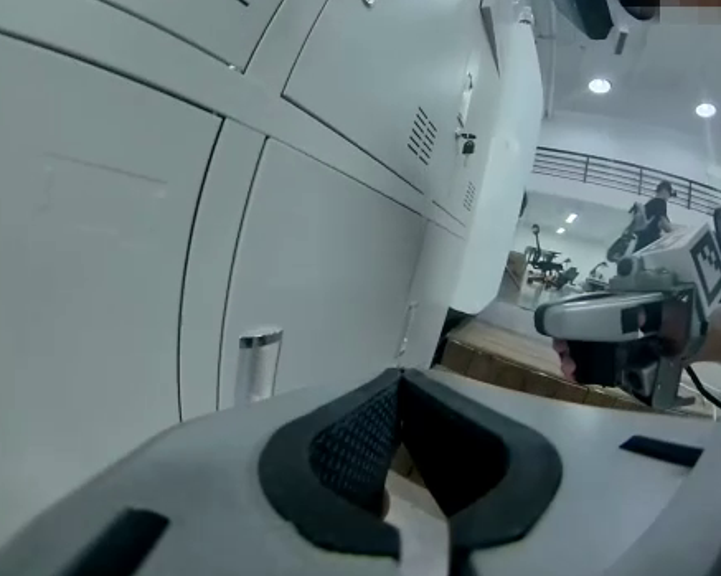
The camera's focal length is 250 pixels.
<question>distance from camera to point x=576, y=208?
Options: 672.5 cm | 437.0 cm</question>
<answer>437.0 cm</answer>
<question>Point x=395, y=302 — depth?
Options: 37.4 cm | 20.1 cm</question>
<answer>37.4 cm</answer>
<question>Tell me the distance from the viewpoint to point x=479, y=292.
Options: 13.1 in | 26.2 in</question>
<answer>26.2 in</answer>
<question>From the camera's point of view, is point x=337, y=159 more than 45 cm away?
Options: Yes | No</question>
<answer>No</answer>
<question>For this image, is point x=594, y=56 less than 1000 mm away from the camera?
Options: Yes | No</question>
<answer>No</answer>
